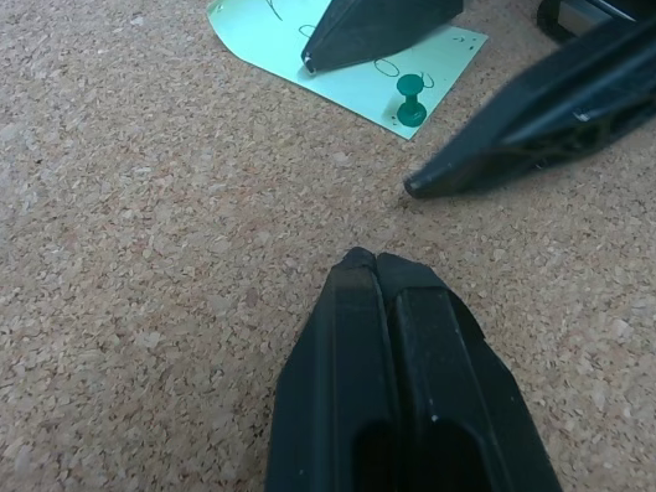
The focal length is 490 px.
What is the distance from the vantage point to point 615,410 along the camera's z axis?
9.2 centimetres

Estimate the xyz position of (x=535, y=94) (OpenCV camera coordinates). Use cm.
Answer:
(4.0, -3.0, 9.3)

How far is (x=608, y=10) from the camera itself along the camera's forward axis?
0.399ft

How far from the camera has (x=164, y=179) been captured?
11.9 centimetres

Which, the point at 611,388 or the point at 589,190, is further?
the point at 589,190

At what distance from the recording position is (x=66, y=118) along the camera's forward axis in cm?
12.9

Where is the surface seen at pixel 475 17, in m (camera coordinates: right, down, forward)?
(0.048, -0.074, 0.154)

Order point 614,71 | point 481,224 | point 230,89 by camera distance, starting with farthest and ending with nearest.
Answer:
1. point 230,89
2. point 481,224
3. point 614,71

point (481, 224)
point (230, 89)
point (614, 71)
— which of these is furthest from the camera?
point (230, 89)

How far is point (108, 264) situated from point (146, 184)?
2.3 centimetres

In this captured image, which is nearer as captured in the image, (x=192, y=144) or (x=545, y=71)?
(x=545, y=71)

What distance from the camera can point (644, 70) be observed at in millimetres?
90

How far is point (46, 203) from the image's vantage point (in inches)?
4.51

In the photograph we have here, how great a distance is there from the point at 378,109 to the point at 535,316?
0.067m

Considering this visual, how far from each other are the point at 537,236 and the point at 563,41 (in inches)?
2.83

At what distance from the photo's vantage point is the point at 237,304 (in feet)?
0.336

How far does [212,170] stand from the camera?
120mm

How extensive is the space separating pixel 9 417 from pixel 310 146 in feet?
0.282

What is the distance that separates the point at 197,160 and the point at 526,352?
8.7cm

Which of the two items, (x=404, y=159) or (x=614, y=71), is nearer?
(x=614, y=71)

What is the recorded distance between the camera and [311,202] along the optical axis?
0.380 ft

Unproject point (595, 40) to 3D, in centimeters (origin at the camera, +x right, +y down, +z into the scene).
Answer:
(5.4, -4.2, 9.6)

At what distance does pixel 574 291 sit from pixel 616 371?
0.018 m
